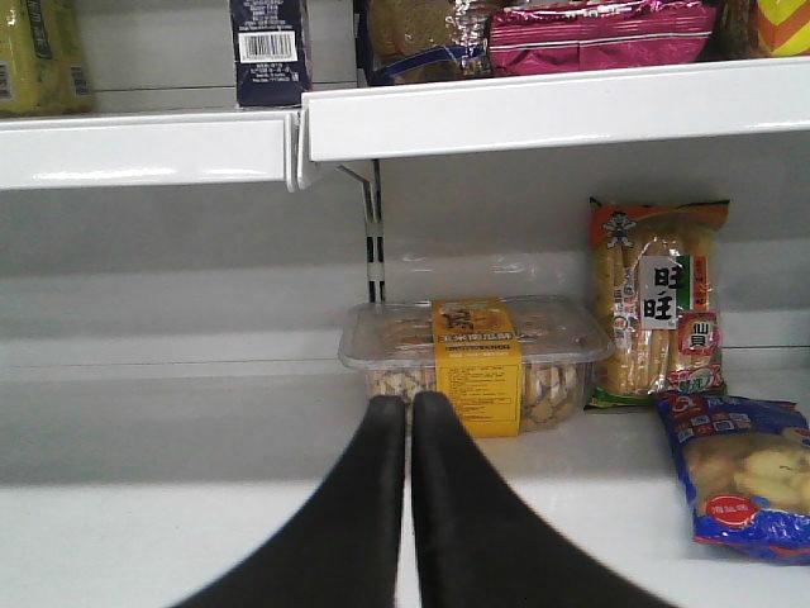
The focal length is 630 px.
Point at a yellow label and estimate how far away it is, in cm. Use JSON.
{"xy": [479, 370], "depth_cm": 52.8}
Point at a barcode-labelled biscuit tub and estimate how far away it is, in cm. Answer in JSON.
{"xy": [386, 342], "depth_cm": 57.4}
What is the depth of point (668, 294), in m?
0.60
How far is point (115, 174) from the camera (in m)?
0.30
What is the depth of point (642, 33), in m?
0.35
